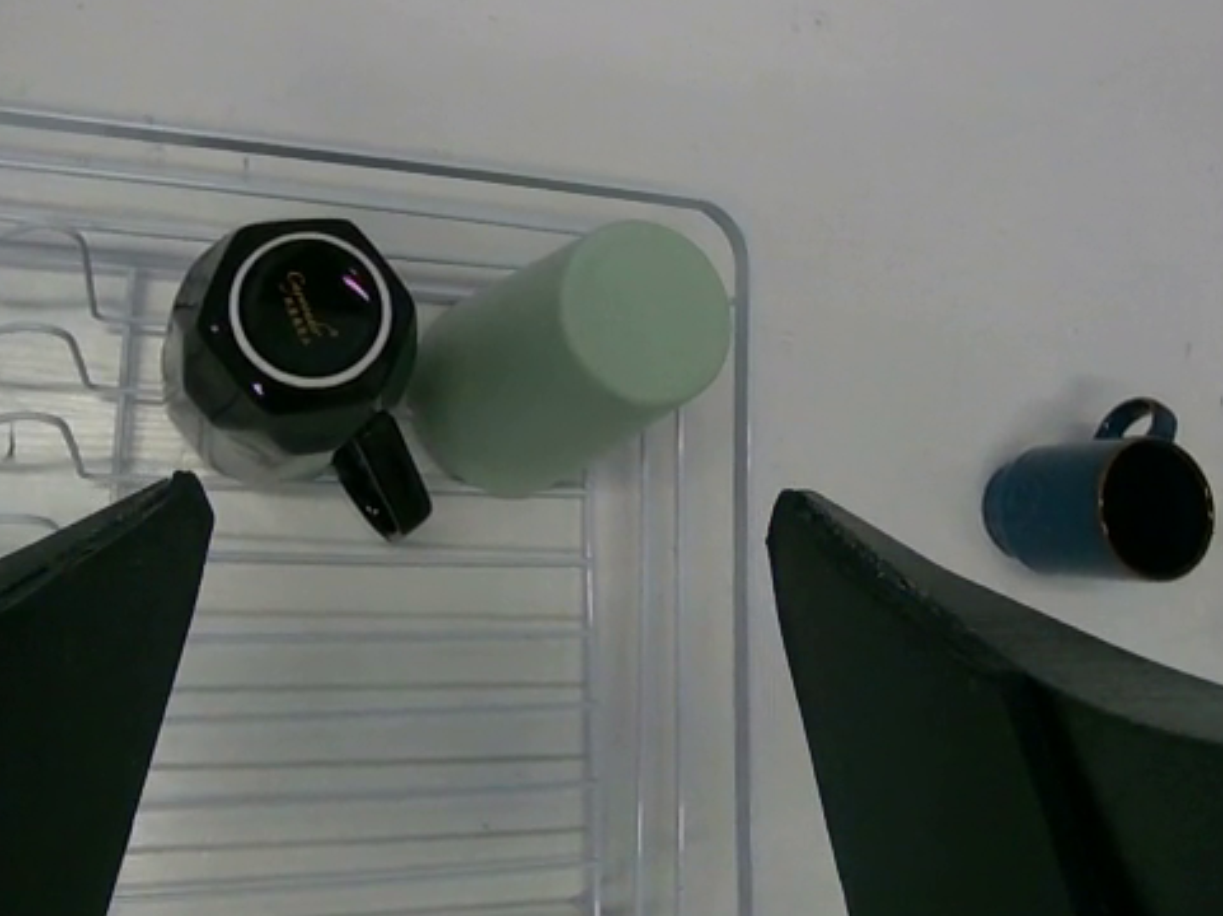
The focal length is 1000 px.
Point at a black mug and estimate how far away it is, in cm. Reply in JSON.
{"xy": [1102, 482], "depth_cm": 42.4}
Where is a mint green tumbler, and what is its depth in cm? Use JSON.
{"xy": [593, 342], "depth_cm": 30.1}
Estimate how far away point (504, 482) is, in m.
0.401
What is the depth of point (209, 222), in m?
0.408
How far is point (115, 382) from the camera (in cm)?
39.1
